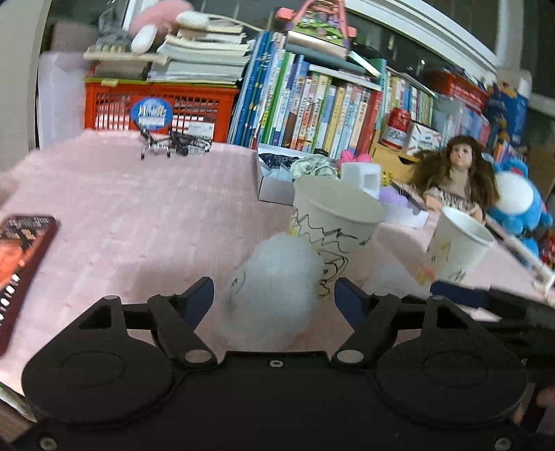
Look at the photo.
How far away does the point at x=425, y=249 sit from the point where this was shot? (in centimetres)

Around 34.5 centimetres

Tell me: the point at x=214, y=307 or the point at x=215, y=172, which is nearer the camera?

The point at x=214, y=307

What's the distance to the point at x=412, y=119 from the camera position? (in centimetres)

Around 67.3 centimetres

farther from camera: the point at x=269, y=201 than the point at x=462, y=254?

Yes

Need depth of the point at x=274, y=277 from the camera. (in centimetres)

Around 12.7 centimetres

What's the spatial distance between the point at x=214, y=307 and the point at x=269, y=201? (in centimetres)

Around 20.3 centimetres

Estimate how far the point at x=462, y=254 lies from the point at x=412, y=119 in the physical scene. (in centimetres)

Around 61.5 centimetres

